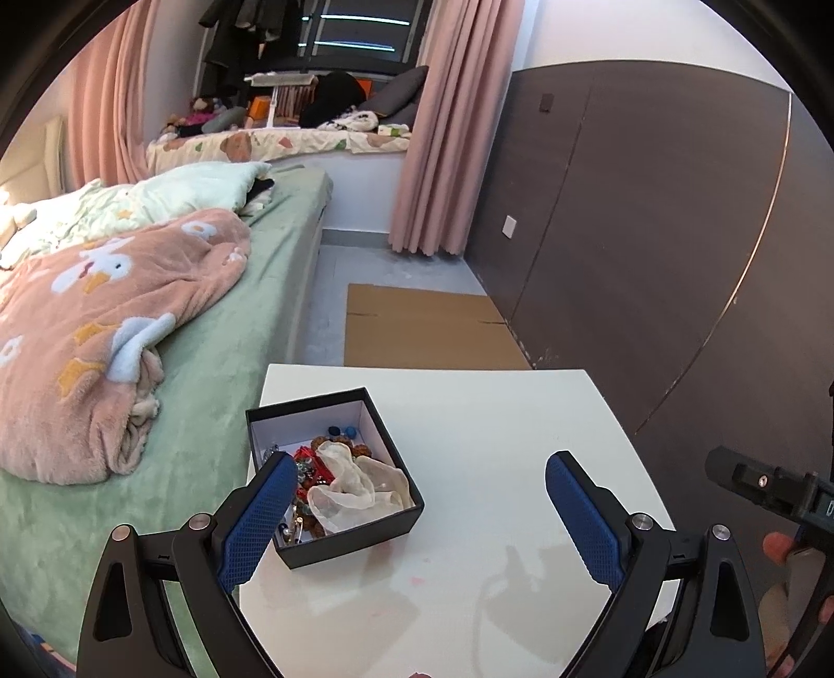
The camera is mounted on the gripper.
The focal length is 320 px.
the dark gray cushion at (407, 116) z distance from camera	135.2 centimeters.
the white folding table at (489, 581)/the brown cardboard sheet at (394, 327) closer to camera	The white folding table.
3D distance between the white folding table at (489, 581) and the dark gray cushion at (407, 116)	188.9 centimeters.
